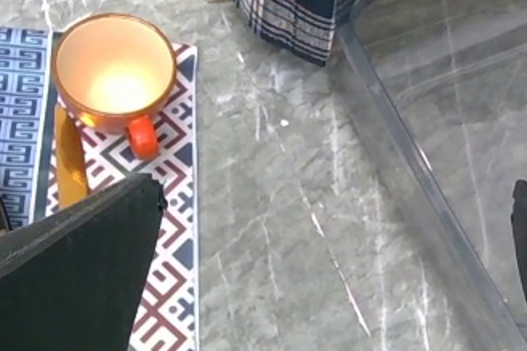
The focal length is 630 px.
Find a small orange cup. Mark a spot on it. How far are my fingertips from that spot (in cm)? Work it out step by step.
Where the fingertips would meet: at (334, 192), depth ≈ 14.9 cm
Small orange cup: at (114, 61), depth ≈ 34.7 cm
Forward = object depth − fingertip depth = 34.7 − 14.9 = 19.8 cm
Right of the fingertips ≈ -13.0 cm
Down from the fingertips ≈ -4.9 cm
Straight-line distance = √(forward² + right² + down²) = √(19.8² + (-13.0)² + (-4.9)²) = 24.2 cm
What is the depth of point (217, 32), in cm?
44.0
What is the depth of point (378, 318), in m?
0.393
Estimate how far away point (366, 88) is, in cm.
36.0
